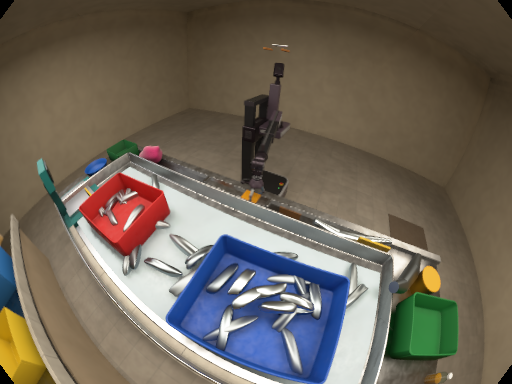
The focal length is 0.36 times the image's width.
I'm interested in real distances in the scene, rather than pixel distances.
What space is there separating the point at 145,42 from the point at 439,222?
7789 mm

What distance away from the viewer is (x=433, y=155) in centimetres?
309.0

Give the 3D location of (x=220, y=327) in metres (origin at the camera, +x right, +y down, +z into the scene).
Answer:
(-0.141, 0.538, 0.593)

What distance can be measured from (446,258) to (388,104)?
3.366 metres

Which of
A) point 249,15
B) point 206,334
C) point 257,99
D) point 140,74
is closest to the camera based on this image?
point 206,334

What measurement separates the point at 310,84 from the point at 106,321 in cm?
540.3

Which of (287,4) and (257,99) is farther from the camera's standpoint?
(287,4)

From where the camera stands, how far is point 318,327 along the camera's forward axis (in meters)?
0.627

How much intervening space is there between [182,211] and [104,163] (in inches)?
51.38

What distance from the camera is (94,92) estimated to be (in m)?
2.582

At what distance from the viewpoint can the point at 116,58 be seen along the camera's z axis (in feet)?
8.650

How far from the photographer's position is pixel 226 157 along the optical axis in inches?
129.74

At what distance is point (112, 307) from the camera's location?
1.202 meters

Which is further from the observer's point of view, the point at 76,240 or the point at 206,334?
the point at 76,240

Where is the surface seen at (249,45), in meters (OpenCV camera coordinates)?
(-0.165, -3.718, 3.697)

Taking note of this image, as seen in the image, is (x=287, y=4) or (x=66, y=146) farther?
(x=287, y=4)

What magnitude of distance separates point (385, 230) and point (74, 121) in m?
6.122

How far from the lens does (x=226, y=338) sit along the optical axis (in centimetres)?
56.3

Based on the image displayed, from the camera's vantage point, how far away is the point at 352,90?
3384 mm

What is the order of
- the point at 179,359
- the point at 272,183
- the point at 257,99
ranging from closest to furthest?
the point at 179,359 < the point at 257,99 < the point at 272,183

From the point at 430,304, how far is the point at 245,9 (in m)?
5.925

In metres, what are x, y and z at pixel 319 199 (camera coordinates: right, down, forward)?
(0.926, 0.109, 2.603)

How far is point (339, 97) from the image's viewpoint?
3631mm
